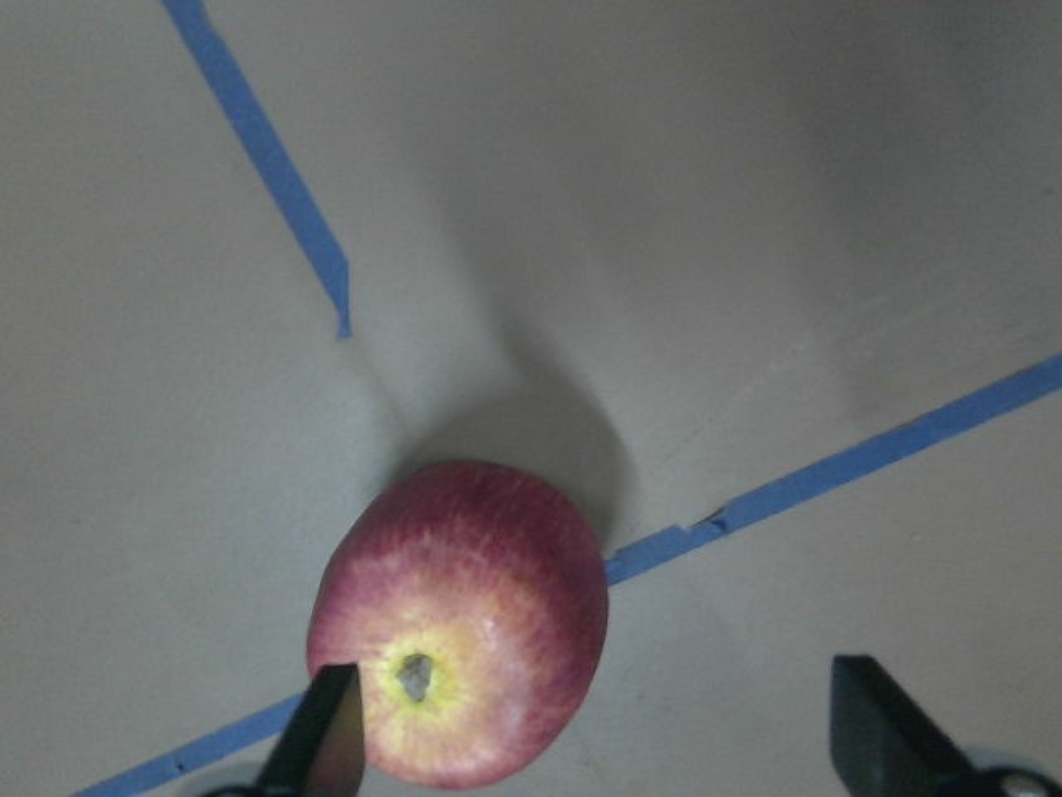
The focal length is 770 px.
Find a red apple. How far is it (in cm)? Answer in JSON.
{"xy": [462, 593], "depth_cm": 17.2}
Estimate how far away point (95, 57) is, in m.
0.204
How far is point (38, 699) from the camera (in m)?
0.262
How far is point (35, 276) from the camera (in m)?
0.221
